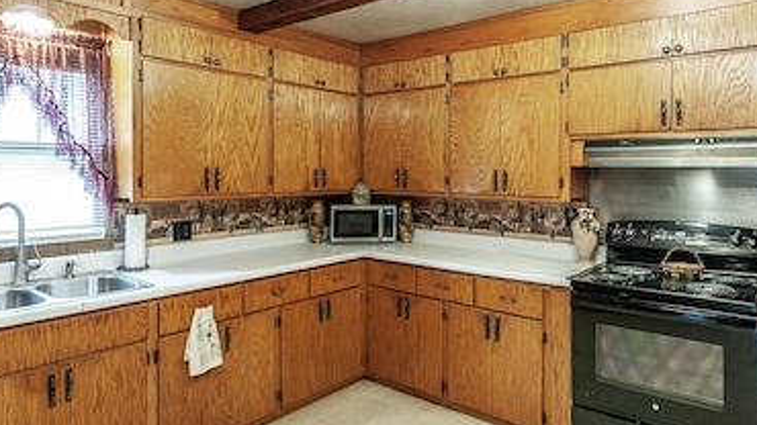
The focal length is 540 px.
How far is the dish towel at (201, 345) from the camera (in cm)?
275.8
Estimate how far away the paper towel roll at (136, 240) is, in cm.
304.9
